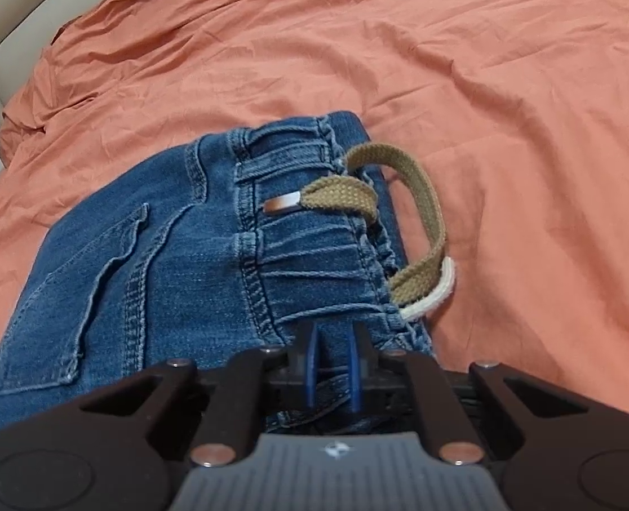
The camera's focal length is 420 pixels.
(1) Find the distance between the point at [226, 107] and the camera. [meters]
Solution: 0.38 m
(2) Which one is more in the foreground, the point at [562, 185] or the point at [56, 185]?
Solution: The point at [562, 185]
(3) What's the z-distance of the point at [425, 301] from the camera, in meters?
Solution: 0.16 m
(4) How far does the point at [602, 245] lie from the point of view of this shot, in meters?
Solution: 0.14 m
(5) camera to the point at [165, 128] distance pls
[meters]
Solution: 0.43 m
(6) From the viewpoint of this shot, is the point at [248, 334] under 0.3 m away?
Solution: Yes
